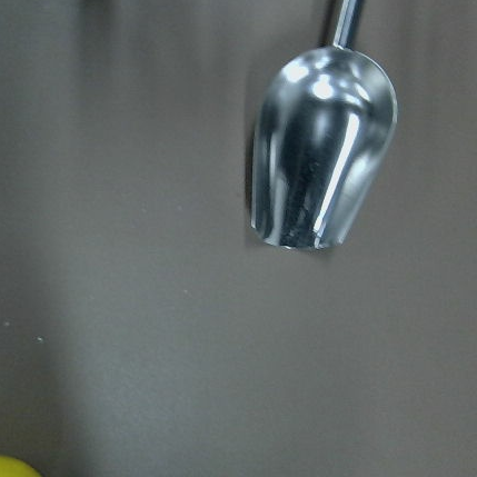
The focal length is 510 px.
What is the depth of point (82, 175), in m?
0.375
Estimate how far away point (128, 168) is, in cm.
37.8
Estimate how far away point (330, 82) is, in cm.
35.3
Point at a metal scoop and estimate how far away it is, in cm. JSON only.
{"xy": [328, 110], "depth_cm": 35.8}
